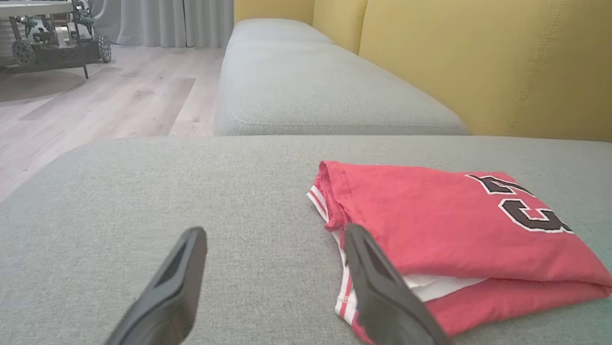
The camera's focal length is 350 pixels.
How far from the camera would you say the spot at (179,94) is? 195.0 centimetres
Tell me whether the spot at (239,127) is closer to the camera than the spot at (76,242). no
Estimate the distance from the camera to the spot at (66,29). 231.1 centimetres
